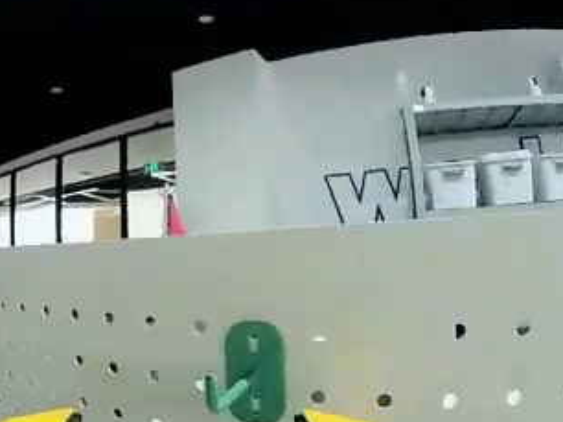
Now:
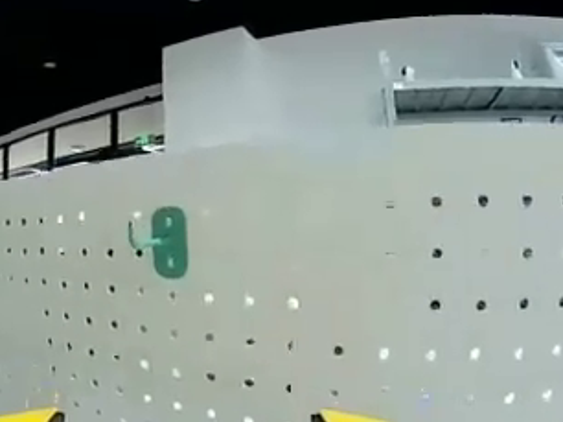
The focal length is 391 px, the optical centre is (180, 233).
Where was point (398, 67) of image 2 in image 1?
[417, 87]
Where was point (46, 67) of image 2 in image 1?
[53, 92]
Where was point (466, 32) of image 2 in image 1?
[481, 49]
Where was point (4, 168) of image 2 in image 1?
[11, 195]
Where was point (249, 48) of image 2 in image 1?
[261, 71]
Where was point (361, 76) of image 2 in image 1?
[378, 96]
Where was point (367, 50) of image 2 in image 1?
[383, 70]
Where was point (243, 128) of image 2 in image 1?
[257, 154]
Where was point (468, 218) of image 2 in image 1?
out of view
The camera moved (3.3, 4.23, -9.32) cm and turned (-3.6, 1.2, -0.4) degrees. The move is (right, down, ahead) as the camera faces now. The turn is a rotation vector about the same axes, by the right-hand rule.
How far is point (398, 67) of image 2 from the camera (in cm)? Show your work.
Same point in image 1: (417, 87)
Lens distortion: too large to triangulate
Depth by eye ≈ 220.7 cm
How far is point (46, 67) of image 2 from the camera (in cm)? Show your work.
Same point in image 1: (53, 92)
Lens distortion: too large to triangulate
Depth by eye ≈ 340.8 cm
